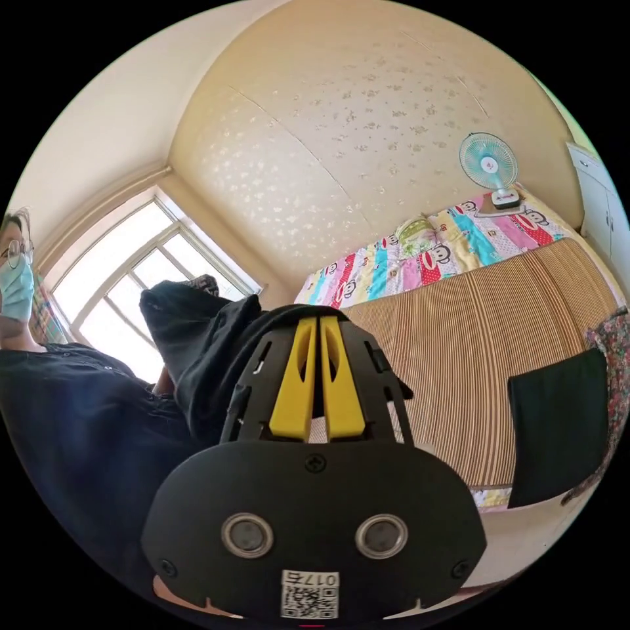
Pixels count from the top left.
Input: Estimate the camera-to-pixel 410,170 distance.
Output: 82.7 centimeters
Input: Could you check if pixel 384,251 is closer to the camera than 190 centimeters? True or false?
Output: True
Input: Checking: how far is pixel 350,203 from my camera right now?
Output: 115.9 centimeters
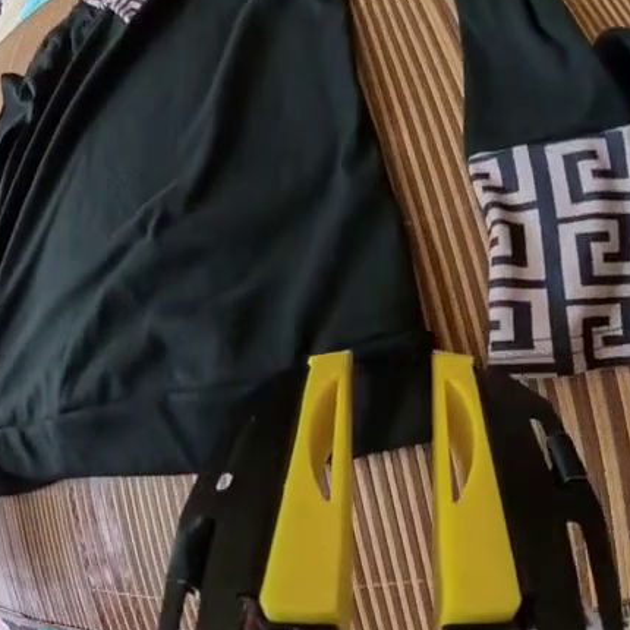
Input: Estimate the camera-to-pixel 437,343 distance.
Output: 16.3 centimeters
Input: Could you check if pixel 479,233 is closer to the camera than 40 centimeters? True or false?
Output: True
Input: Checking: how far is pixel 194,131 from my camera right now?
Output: 23.3 centimeters
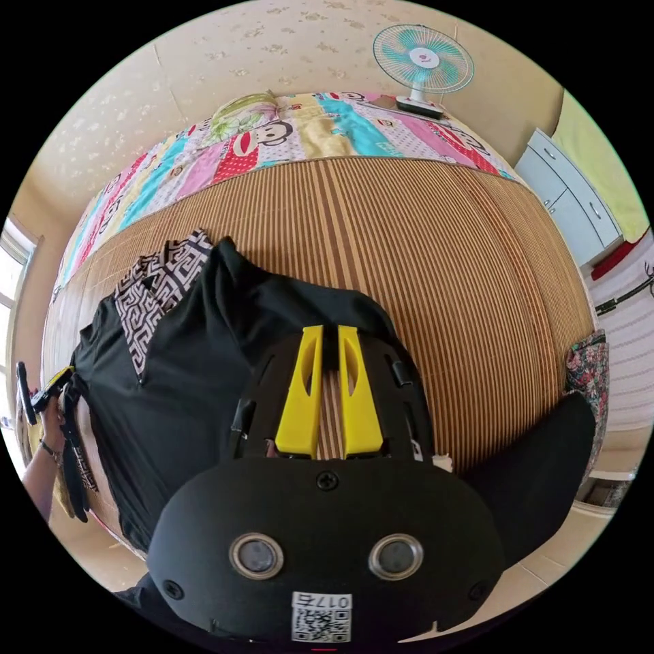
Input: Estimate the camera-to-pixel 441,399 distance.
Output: 16.6 centimeters
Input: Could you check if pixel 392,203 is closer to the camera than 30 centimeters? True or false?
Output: True
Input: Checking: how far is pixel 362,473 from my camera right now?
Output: 4.6 centimeters
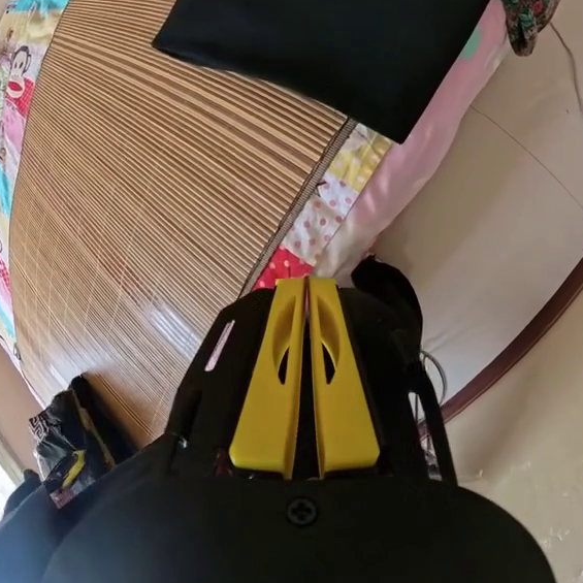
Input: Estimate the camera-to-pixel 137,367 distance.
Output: 49.4 centimeters
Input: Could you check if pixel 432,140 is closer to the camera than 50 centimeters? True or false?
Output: True
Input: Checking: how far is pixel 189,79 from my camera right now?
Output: 29.1 centimeters
